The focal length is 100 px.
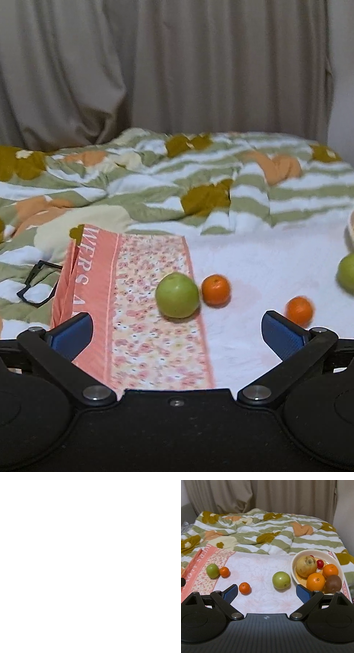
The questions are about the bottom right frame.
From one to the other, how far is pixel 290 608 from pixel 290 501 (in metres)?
1.33

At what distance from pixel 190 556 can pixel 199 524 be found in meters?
0.45

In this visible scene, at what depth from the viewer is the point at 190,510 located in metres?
1.09

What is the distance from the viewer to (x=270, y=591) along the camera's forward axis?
0.31 meters

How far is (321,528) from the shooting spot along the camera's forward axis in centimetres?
89.2

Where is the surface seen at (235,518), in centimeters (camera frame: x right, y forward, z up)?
(-35.1, 101.3, 52.6)

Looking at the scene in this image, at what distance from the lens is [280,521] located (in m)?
1.00

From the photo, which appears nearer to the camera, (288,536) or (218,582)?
(218,582)

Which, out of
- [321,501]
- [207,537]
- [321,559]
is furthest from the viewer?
[321,501]

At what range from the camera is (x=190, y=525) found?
3.416ft

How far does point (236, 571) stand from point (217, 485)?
1.32m

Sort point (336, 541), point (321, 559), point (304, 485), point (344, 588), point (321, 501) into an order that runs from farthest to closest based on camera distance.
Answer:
point (321, 501)
point (304, 485)
point (336, 541)
point (321, 559)
point (344, 588)

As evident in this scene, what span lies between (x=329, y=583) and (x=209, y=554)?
515mm

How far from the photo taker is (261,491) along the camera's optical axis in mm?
1059

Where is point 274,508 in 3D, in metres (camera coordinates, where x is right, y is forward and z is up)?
(0.100, 1.277, 0.804)

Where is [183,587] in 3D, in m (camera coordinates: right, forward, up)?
(-0.345, 0.311, -0.093)

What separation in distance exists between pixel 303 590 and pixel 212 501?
1.63 m

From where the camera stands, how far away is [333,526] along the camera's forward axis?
0.94 metres

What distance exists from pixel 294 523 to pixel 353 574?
0.69m

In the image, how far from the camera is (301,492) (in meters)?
1.01

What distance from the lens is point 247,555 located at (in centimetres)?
43.6

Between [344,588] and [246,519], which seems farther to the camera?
[246,519]

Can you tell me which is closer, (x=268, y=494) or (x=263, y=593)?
(x=263, y=593)
